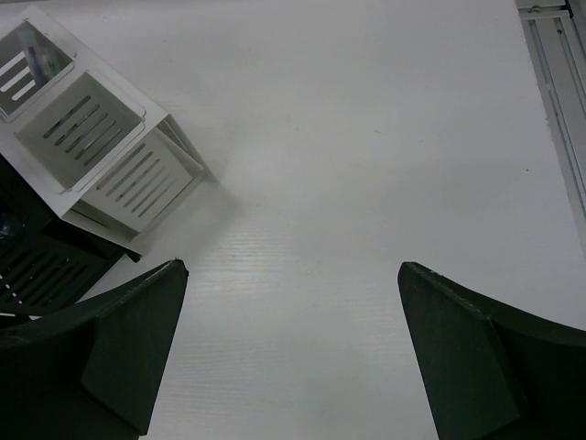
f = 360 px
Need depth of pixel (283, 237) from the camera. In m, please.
0.361 m
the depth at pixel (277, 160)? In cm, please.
38.9 cm
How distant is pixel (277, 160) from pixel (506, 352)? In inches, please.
13.1 in
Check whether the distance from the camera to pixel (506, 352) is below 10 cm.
yep
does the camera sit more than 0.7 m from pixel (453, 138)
nope
